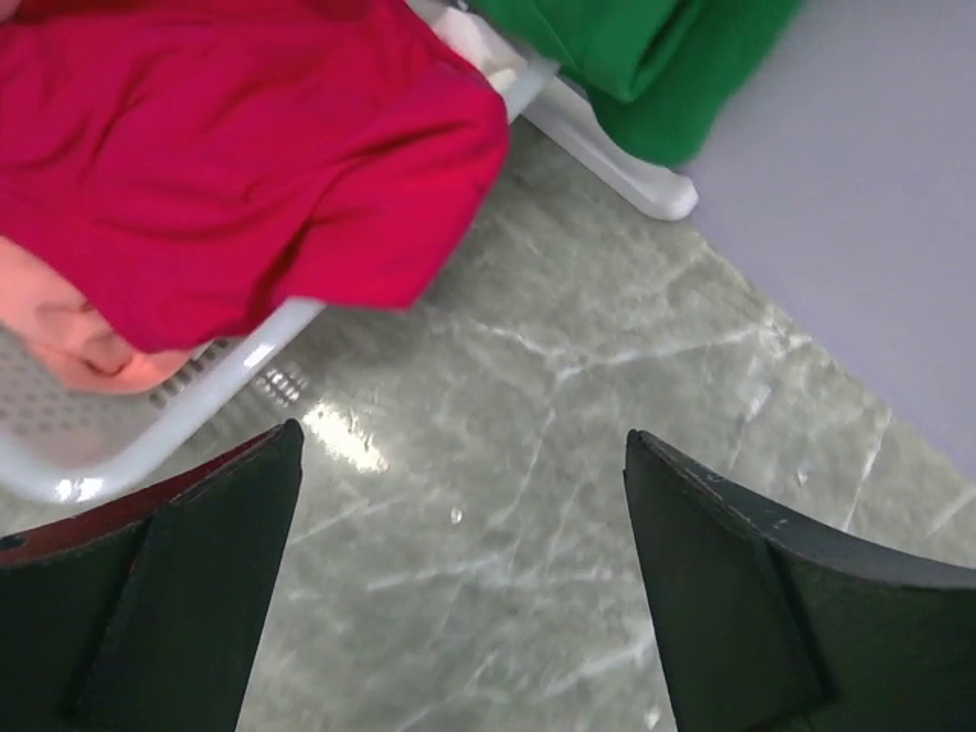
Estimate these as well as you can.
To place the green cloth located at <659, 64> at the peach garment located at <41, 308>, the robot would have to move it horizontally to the left in the image.
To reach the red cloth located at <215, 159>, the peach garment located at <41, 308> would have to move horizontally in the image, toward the right.
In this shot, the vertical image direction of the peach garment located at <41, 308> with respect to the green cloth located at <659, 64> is down.
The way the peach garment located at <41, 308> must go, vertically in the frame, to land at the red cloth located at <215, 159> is up.
